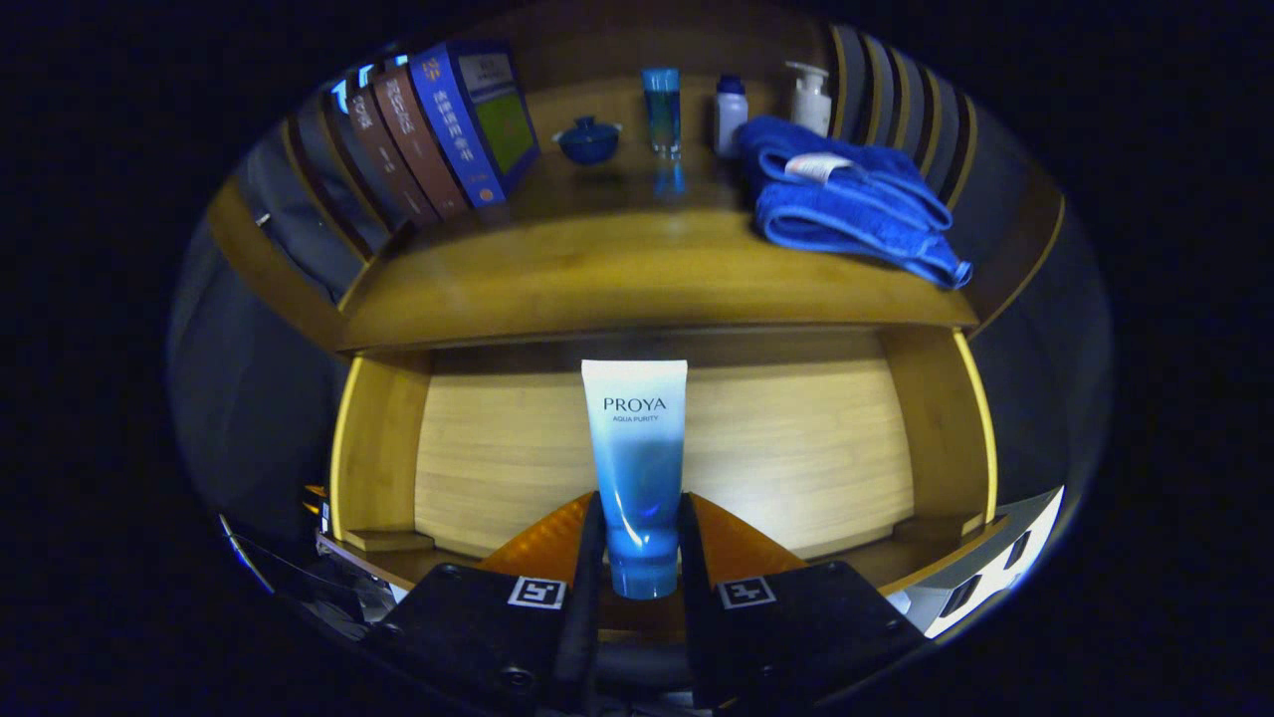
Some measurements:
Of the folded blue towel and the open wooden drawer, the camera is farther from the open wooden drawer.
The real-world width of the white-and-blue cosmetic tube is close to 3 cm.
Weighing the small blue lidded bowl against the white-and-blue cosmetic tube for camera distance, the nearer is the white-and-blue cosmetic tube.
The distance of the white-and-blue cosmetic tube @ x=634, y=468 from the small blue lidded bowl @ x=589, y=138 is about 33 cm.
